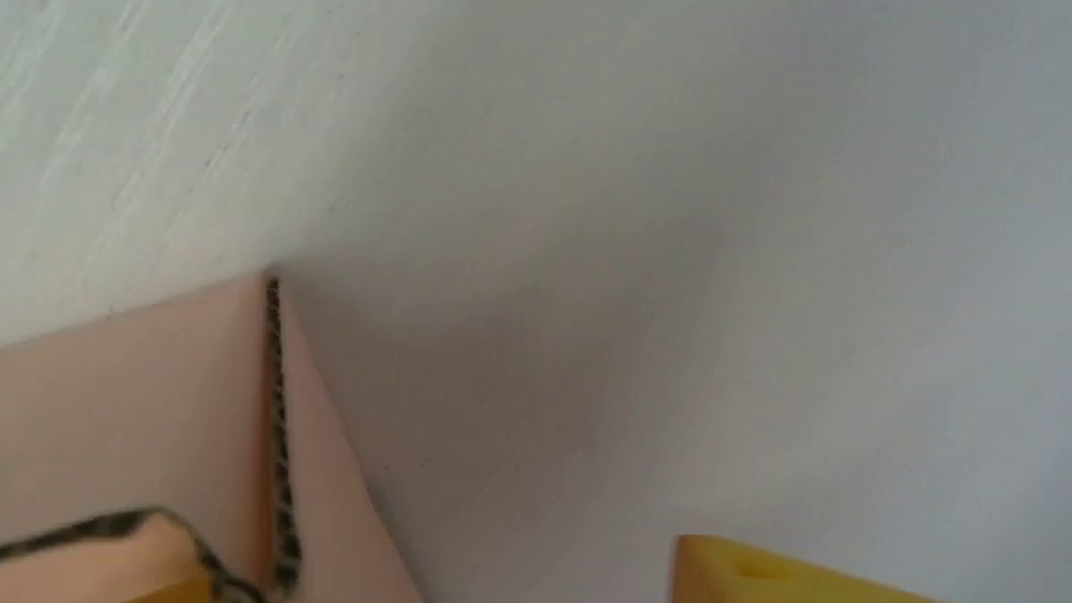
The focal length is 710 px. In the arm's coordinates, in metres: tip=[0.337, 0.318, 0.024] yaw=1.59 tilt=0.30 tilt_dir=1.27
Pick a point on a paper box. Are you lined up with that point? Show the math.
Paper box: pixel (83, 413)
Where the gripper would land: (494, 532)
Offset right in the picture ≈ -0.038 m
Offset up in the picture ≈ 0.044 m
Picture right, in the arm's axes = (cos(yaw), sin(yaw)) = (cos(1.59), sin(1.59)) = (-0.019, 1.000)
Picture up, in the arm's axes = (-sin(yaw), cos(yaw)) = (-1.000, -0.019)
Move = offset right · picture right + offset up · picture up = -0.038 · (-0.019, 1.000) + 0.044 · (-1.000, -0.019) = (-0.043, -0.039) m
New position = tip + move = (0.337, 0.318) + (-0.043, -0.039) = (0.294, 0.279) m
Length of the move = √((-0.043)² + (-0.039)²) = 0.058 m
Lined up (within 0.02 m)? 0.058 ≥ 0.02, so no
